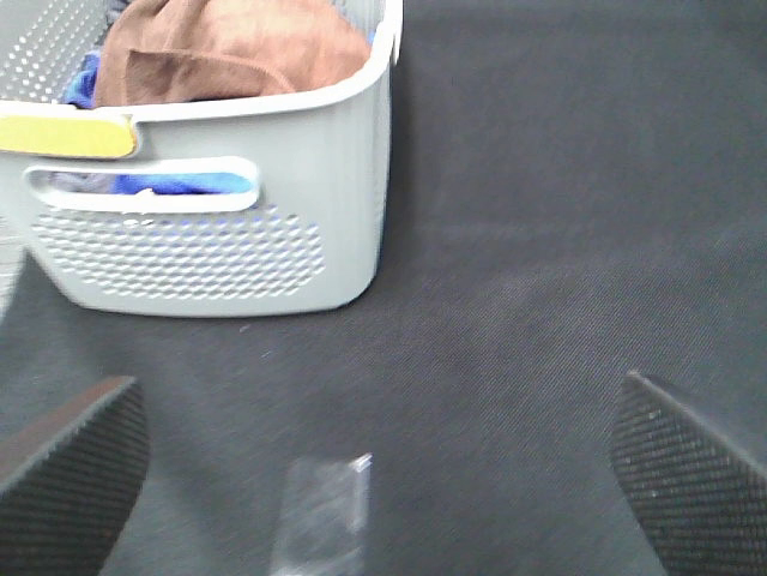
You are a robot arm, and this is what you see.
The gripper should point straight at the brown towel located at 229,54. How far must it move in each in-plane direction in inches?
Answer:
left: 4.4, up: 2.3
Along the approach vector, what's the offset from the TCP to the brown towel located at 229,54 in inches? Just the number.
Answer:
15.0
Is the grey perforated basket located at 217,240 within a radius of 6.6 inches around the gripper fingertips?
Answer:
Nope.
